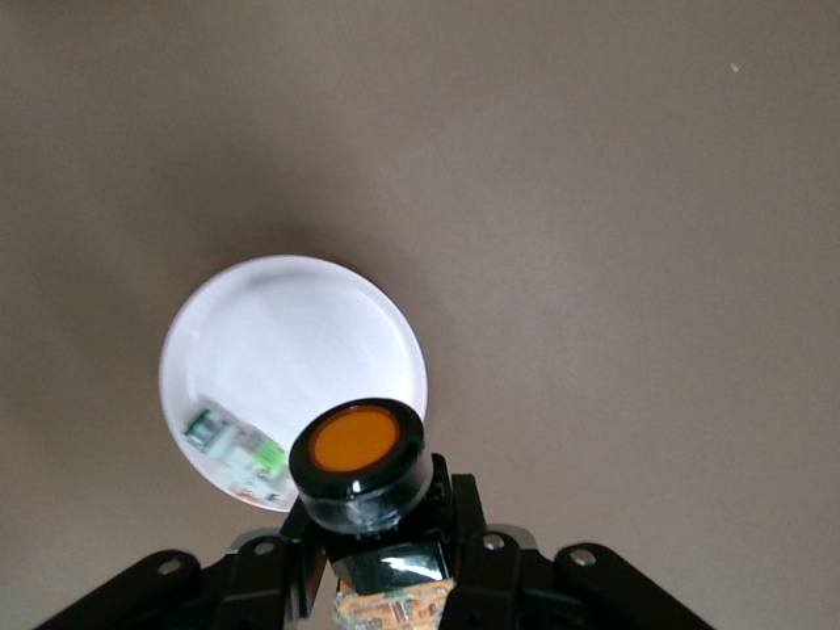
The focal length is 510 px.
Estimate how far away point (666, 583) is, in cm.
39.7
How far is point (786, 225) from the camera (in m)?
0.356
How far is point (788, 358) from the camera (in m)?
0.371
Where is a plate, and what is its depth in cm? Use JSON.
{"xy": [284, 337], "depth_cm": 36.2}
